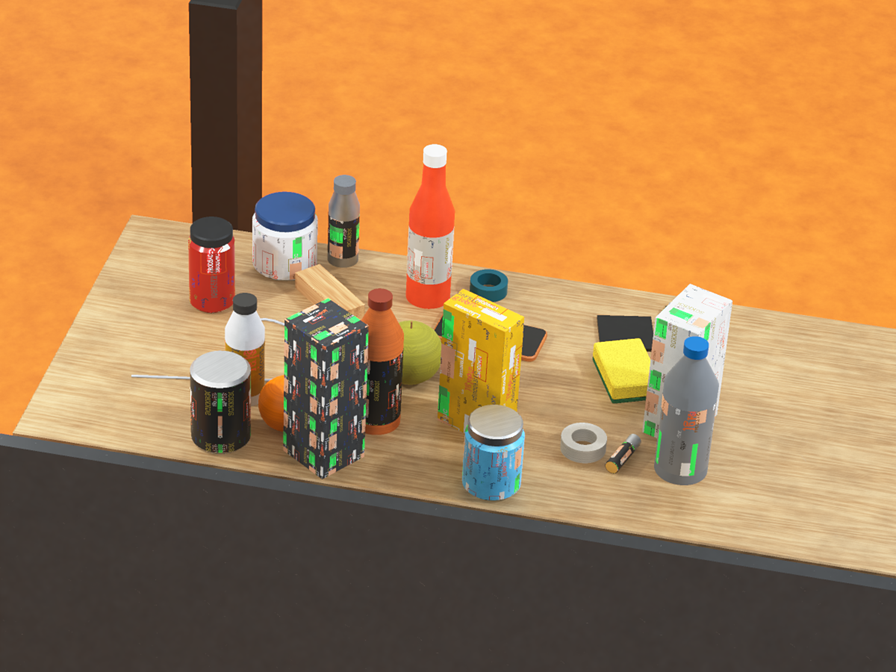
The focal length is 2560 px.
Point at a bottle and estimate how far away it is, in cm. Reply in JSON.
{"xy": [431, 235], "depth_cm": 335.8}
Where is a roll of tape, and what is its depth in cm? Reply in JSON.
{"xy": [585, 435], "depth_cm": 320.9}
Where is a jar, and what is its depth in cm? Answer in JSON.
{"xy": [211, 264], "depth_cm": 334.5}
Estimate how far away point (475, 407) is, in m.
3.180
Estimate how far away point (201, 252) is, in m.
3.336
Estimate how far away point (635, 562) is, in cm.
277.2
